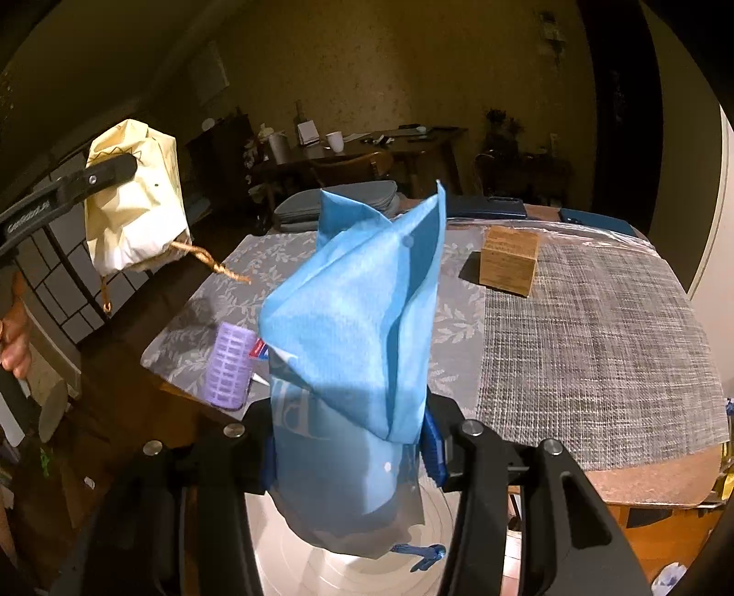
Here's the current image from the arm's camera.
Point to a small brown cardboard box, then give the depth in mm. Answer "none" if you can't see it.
(508, 262), 240 millimetres
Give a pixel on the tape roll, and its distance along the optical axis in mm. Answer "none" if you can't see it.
none
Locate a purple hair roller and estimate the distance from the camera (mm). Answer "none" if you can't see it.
(229, 371), 217 millimetres
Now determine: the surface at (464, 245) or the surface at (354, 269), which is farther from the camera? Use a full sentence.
From the camera's viewpoint, the farther of the surface at (464, 245) and the surface at (354, 269) is the surface at (464, 245).
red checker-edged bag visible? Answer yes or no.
No
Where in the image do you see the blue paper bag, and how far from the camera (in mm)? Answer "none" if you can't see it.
(362, 330), 78 millimetres
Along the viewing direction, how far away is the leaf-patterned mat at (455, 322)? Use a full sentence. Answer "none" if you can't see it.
In this image, the depth of the leaf-patterned mat at (455, 322) is roughly 253 millimetres.
